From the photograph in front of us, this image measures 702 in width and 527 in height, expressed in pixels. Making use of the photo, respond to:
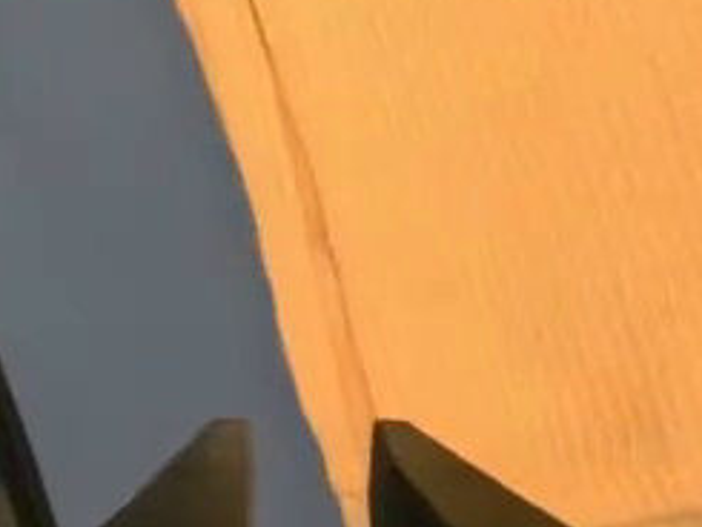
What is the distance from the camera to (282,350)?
0.719 feet

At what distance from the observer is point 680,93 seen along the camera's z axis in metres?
0.180

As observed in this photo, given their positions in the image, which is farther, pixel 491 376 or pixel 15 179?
pixel 15 179

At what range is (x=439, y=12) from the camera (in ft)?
0.651

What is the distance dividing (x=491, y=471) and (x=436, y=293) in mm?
39

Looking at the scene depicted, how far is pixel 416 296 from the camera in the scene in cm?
20.4

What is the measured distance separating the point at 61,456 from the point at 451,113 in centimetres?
14.2

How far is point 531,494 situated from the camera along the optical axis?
19.6cm

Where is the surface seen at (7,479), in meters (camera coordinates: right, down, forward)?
(-0.102, 0.064, 0.262)

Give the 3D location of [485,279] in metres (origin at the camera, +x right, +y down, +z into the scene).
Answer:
(0.027, 0.003, 0.198)

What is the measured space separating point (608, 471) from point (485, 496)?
4.46 inches

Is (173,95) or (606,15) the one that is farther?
(173,95)

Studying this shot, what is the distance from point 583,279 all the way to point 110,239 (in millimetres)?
119

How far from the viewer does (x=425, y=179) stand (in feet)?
0.662

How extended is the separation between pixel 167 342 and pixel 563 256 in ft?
0.327

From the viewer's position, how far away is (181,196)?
0.228m

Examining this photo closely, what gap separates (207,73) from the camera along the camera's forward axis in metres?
0.222

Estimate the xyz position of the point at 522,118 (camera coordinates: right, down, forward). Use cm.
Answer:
(3.3, -2.9, 19.3)

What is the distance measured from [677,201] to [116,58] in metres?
0.137

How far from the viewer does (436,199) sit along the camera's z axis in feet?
0.660
